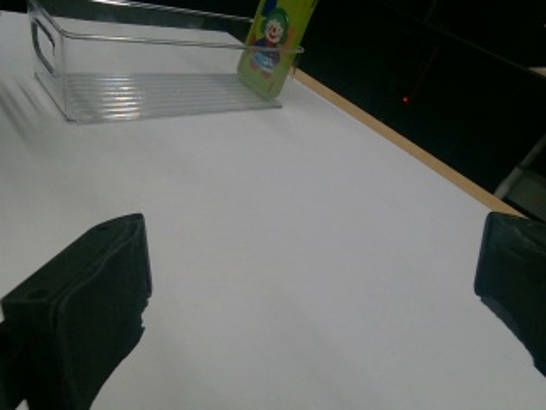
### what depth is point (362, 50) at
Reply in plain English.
The distance from the camera to point (362, 50) is 151.9 centimeters.

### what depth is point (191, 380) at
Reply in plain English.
The distance from the camera to point (191, 380) is 17.6 centimeters.

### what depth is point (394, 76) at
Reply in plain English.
The distance from the camera to point (394, 76) is 177.4 centimeters.

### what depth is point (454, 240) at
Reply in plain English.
The distance from the camera to point (454, 240) is 34.4 centimeters.

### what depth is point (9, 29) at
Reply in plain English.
The distance from the camera to point (9, 29) is 40.6 centimeters.

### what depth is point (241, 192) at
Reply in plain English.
The distance from the camera to point (241, 192) is 30.3 centimeters.

